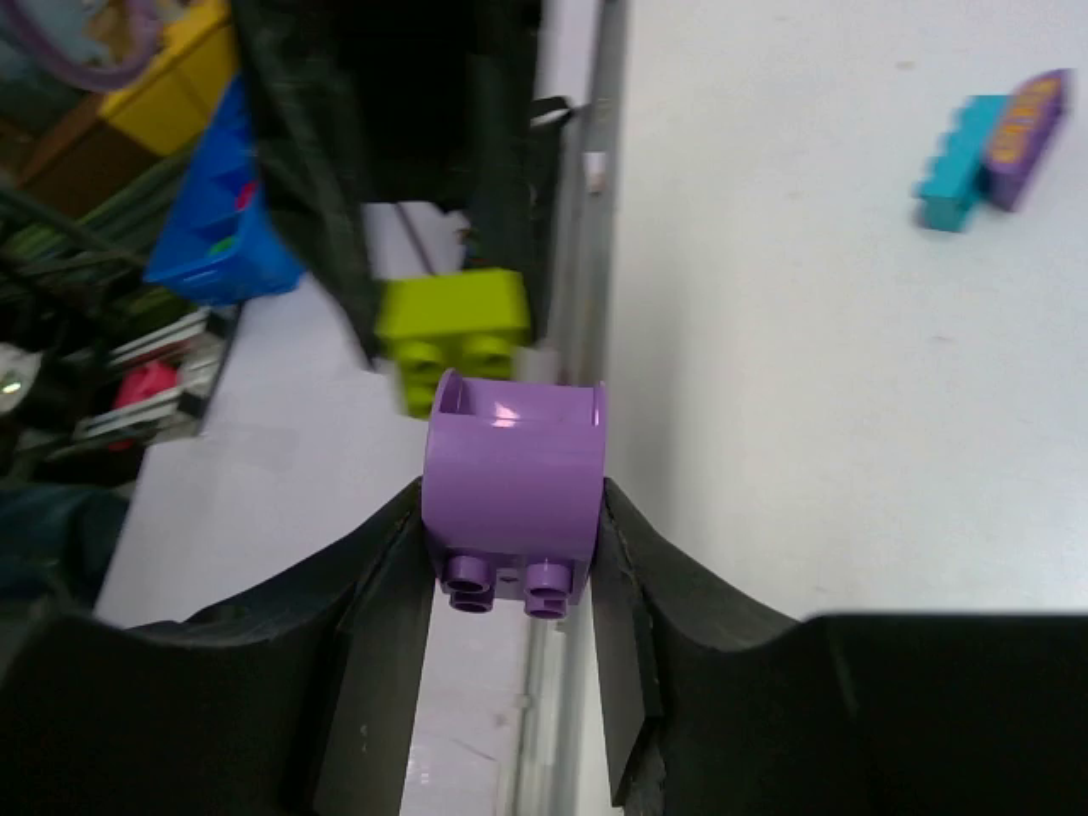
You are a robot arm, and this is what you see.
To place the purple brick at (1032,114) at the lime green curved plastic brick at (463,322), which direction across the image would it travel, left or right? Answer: Left.
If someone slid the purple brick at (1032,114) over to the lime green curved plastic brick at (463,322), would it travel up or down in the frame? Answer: Down.
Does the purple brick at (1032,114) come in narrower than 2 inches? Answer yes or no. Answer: Yes.
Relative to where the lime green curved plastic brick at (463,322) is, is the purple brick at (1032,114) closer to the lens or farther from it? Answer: Farther.
